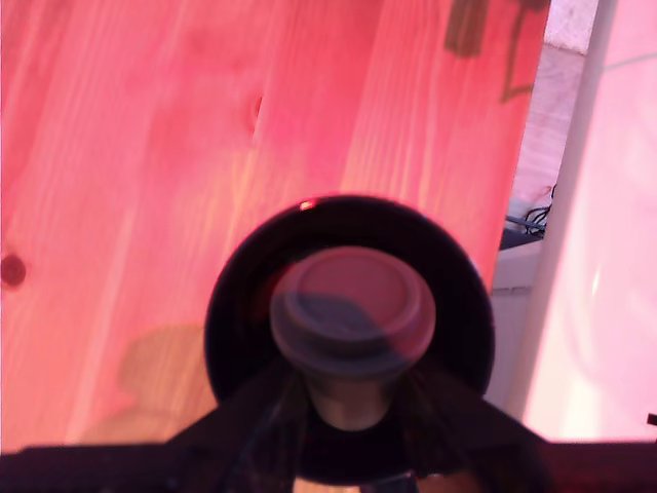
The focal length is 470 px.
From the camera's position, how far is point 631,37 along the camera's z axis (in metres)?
0.260

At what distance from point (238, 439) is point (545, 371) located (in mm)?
209

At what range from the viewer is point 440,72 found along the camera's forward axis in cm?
24.8

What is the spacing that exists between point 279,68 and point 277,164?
5.0 cm

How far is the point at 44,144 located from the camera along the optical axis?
0.730ft

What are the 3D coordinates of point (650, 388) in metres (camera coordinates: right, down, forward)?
(0.173, 0.076, 0.250)

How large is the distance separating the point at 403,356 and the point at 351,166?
162 millimetres

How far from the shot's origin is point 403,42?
247mm

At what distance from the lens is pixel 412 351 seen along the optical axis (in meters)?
0.090

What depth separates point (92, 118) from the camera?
226 millimetres

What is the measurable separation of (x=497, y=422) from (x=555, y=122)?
1.188 meters

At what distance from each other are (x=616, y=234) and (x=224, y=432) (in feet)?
0.811

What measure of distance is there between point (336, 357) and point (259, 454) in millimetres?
22

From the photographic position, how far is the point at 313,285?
0.097m

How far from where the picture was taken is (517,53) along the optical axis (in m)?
0.254

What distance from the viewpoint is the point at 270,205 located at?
0.233 m

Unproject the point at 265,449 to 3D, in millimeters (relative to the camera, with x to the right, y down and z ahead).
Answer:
(-12, 38, 88)

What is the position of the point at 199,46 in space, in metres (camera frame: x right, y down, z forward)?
(-0.064, -0.100, 0.234)
